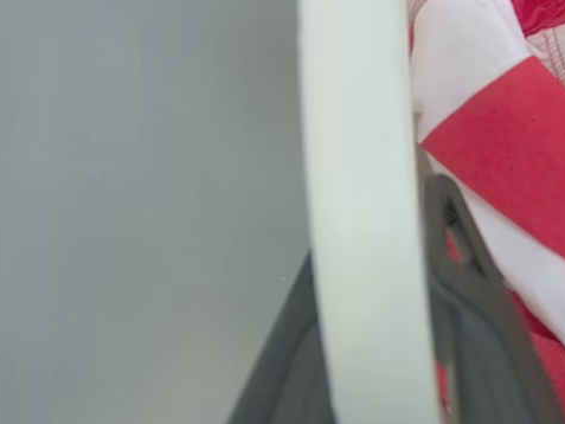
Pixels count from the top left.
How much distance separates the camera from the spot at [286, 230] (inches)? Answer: 7.7 inches
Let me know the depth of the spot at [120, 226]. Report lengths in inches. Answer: 7.8 inches
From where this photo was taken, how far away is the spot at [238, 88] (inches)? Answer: 7.7 inches
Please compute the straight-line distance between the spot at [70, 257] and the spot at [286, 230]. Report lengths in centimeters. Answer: 6.8 centimeters
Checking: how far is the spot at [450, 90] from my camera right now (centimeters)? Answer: 14.6 centimeters
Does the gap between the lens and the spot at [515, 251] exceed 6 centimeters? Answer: yes
